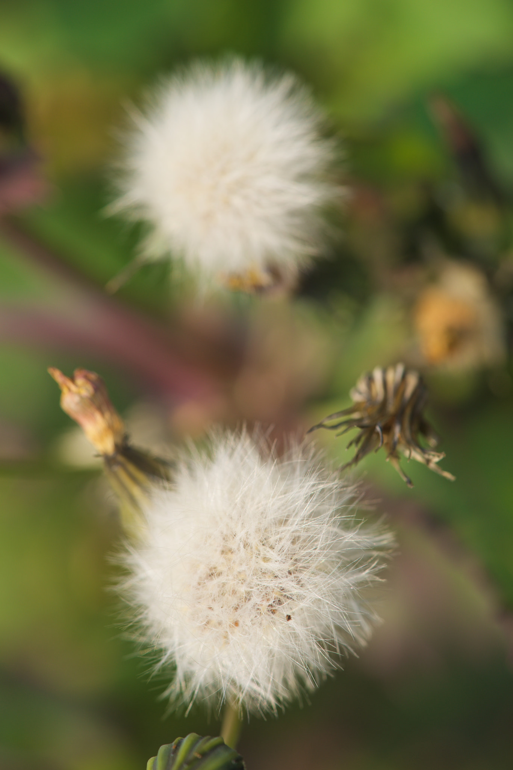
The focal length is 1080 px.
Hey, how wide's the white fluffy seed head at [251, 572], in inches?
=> approx. 0.9 in
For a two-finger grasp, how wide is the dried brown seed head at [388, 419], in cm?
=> approx. 1.2 cm
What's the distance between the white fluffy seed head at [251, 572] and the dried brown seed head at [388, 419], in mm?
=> approx. 19 mm
